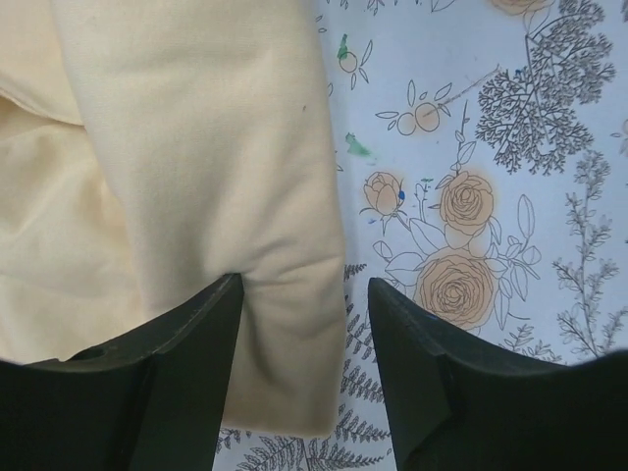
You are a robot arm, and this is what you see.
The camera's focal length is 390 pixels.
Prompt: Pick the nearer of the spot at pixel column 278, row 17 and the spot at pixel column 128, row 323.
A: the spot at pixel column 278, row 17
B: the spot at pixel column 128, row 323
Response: A

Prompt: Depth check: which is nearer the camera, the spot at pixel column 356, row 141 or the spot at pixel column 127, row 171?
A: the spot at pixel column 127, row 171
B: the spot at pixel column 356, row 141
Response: A

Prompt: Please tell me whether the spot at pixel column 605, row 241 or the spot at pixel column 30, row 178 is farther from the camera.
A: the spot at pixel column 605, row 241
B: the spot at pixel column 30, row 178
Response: A

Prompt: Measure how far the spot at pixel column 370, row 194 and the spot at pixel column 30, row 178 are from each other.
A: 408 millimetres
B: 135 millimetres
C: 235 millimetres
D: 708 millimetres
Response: B

